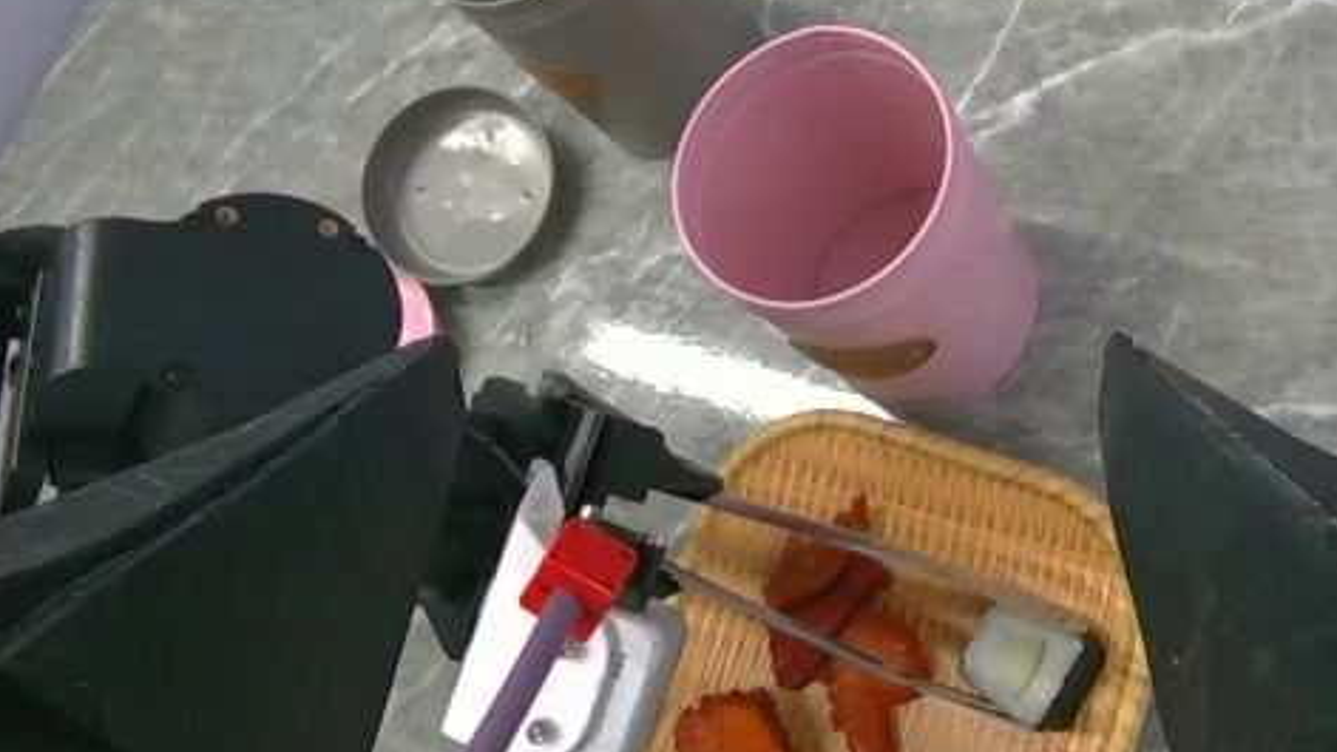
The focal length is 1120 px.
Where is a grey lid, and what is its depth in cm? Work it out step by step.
Position in the image: (461, 163)
Opposite edges: (392, 121), (520, 249)
Apparent span = √((520 - 392)² + (249 - 121)²) = 181 px
Physical span ≈ 10.3 cm
Distance from the camera = focal length · physical span / apparent span = 1120 · 10.3 / 181 = 63.7 cm
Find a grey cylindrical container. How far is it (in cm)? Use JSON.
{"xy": [600, 7], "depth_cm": 48.5}
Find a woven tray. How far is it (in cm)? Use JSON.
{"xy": [946, 500], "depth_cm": 46.5}
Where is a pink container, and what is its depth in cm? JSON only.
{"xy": [833, 191], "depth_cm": 50.4}
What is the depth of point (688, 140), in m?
0.405
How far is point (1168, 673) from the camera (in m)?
0.119
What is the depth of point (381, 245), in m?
0.608
